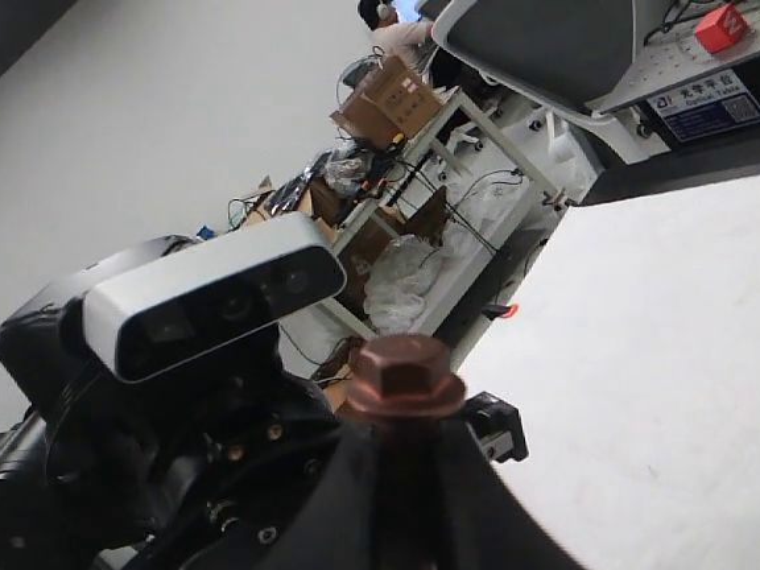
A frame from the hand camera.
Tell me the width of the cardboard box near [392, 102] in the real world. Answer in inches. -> 11.4 in
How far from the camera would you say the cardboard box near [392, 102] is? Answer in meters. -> 2.544 m
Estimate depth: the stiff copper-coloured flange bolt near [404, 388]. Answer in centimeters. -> 9.9 cm
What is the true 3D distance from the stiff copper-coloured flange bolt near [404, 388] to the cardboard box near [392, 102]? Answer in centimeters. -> 255.8 cm
